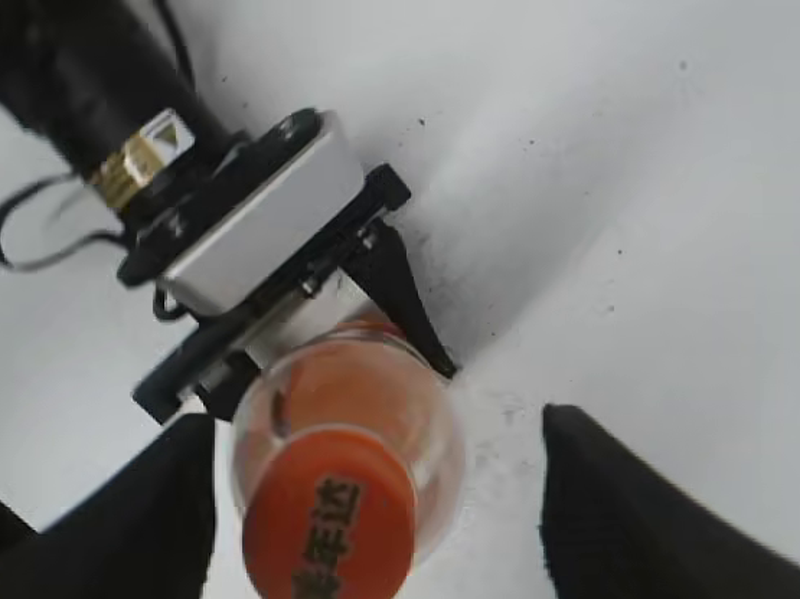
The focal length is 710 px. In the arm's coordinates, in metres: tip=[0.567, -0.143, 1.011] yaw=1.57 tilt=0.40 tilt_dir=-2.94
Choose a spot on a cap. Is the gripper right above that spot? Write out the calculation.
Cap: pixel (329, 532)
Where the gripper would land: (380, 467)
Error right in the image ≈ -0.007 m
Error up in the image ≈ -0.008 m
Image right, in the arm's axes = (cos(yaw), sin(yaw)) = (cos(1.57), sin(1.57)) = (0.001, 1.000)
Image up, in the arm's axes = (-sin(yaw), cos(yaw)) = (-1.000, 0.001)
Move = error right × image right + error up × image up = -0.007 × (0.001, 1.000) + (-0.008) × (-1.000, 0.001) = (0.008, -0.007) m
Goal = tip + move = (0.567, -0.143) + (0.008, -0.007) = (0.575, -0.150) m
Distance to move = √(0.008² + (-0.007)²) = 0.011 m
Lined up (within 0.02 m)? 0.011 < 0.02, so yes
